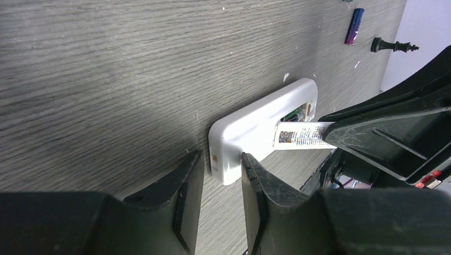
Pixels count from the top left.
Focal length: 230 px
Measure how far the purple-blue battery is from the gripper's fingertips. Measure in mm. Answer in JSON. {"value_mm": 255}
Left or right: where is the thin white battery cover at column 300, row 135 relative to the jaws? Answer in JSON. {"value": "right"}
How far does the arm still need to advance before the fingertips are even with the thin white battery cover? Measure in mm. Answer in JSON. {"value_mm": 31}
